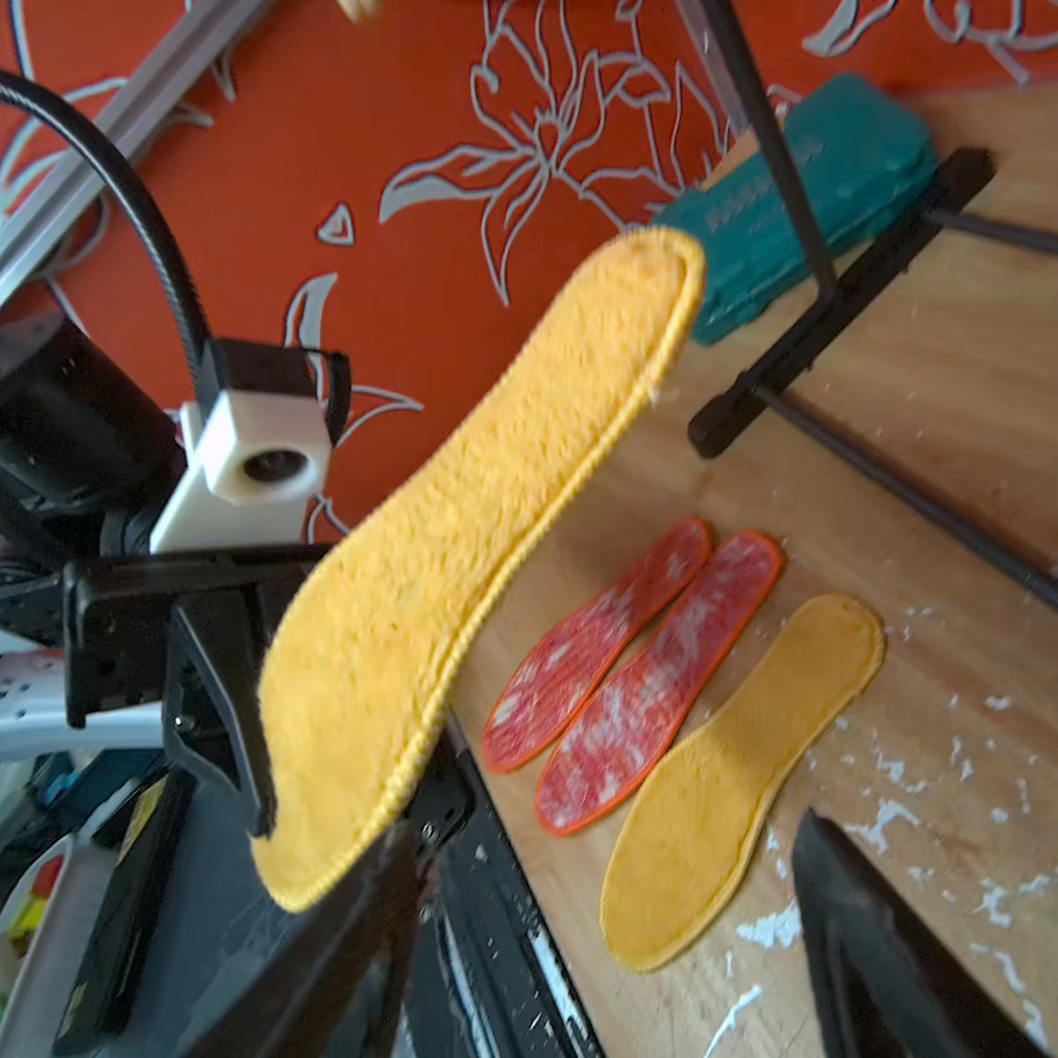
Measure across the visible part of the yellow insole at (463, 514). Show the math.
Actual size ≈ 21.8 cm
Opposite edges: (253, 858), (638, 230)
Size in pixels = √((638 − 253)² + (858 − 230)²) = 737 px
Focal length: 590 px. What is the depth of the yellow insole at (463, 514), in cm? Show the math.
Depth = focal length × actual size ÷ size in pixels = 590 × 21.8 ÷ 737 = 17.5 cm
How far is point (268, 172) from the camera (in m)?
0.576
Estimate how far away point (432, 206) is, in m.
0.661
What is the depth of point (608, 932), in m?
0.349
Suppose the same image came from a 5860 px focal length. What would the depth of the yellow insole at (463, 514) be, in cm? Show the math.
Depth = focal length × actual size ÷ size in pixels = 5860 × 21.8 ÷ 737 = 173.3 cm
